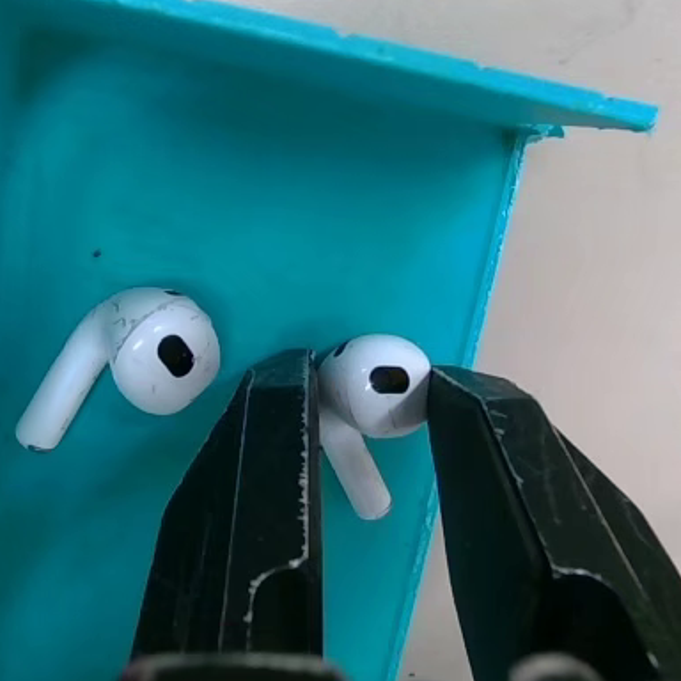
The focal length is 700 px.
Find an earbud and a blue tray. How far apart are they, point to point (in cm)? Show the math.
Earbud: pixel (156, 337), depth ≈ 8.4 cm
Blue tray: pixel (112, 137), depth ≈ 8.8 cm
Difference across the image ≈ 2.6 cm
Depth difference = 8.8 − 8.4 = 0.4 cm
Straight-line distance = √(difference across the image² + depth difference²) = √(2.6² + 0.4²) = 2.6 cm
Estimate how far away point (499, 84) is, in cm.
7.0
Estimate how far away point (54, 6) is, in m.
0.066
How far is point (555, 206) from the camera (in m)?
0.105
